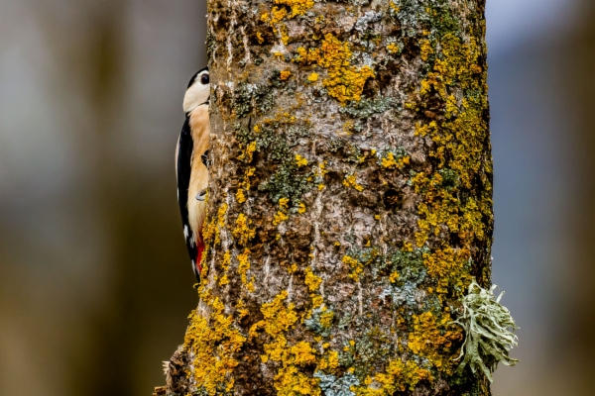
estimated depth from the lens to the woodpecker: 85.7 cm
